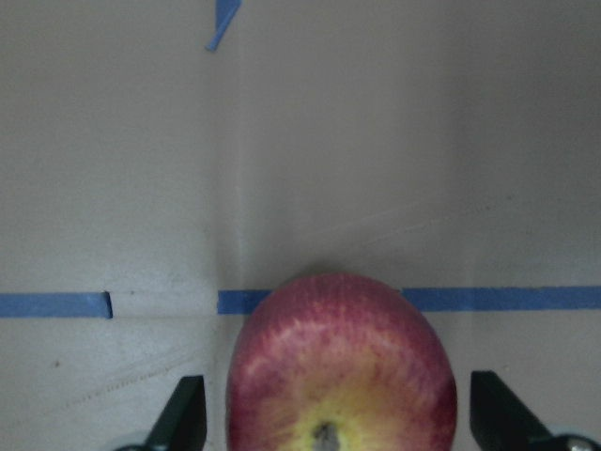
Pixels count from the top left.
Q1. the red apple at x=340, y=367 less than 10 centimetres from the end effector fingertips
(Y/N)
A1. Y

